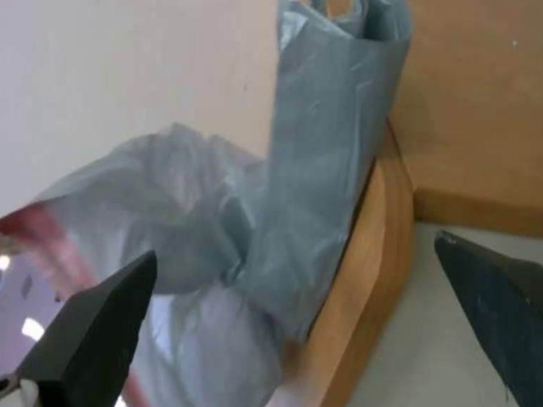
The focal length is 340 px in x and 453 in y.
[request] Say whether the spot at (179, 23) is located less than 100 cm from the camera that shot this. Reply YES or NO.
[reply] YES
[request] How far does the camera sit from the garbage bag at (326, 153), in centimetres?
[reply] I'd say 15.7 cm.
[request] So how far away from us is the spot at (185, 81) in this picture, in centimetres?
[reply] Roughly 46.1 cm.
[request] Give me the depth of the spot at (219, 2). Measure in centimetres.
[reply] Close to 41.5 cm.
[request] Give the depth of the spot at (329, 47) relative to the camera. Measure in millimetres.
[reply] The spot at (329, 47) sits about 138 mm away.
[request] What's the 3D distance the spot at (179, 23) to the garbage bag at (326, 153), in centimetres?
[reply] Best guess: 33.6 cm.
